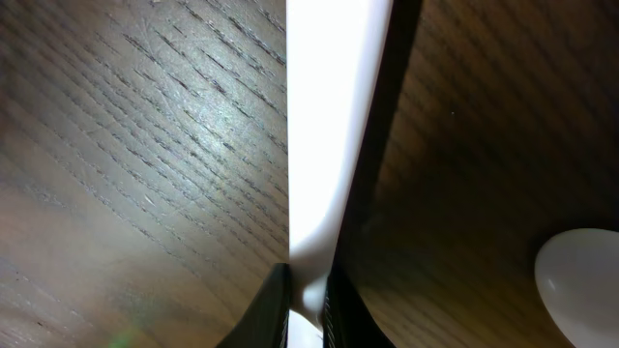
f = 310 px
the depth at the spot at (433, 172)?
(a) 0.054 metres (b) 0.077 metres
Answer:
b
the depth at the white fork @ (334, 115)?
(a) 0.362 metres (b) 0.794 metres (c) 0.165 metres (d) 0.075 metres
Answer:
d
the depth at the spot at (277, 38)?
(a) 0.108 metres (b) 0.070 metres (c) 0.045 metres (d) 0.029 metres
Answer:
b
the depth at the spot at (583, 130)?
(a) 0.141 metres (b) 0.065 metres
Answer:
b
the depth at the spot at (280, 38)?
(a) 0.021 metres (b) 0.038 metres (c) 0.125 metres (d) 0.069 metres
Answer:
d
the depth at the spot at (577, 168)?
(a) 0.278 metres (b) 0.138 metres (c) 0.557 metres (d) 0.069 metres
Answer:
d
